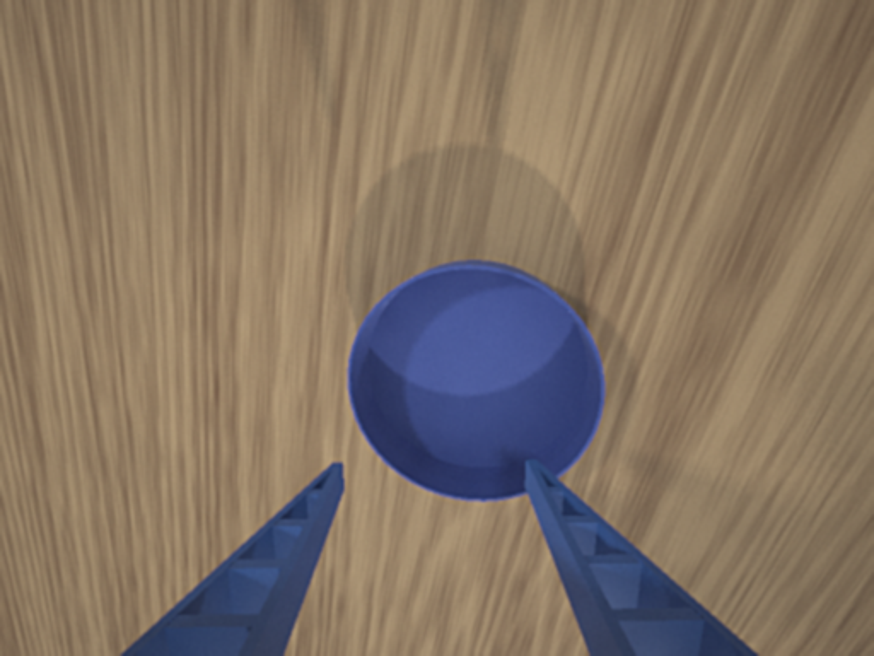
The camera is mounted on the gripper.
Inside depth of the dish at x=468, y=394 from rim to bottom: 0.018m
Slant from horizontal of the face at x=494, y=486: 90°
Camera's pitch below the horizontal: 72°
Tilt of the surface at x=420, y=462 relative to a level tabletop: 89°
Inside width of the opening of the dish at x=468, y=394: 0.083m
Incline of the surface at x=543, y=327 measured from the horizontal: 0°
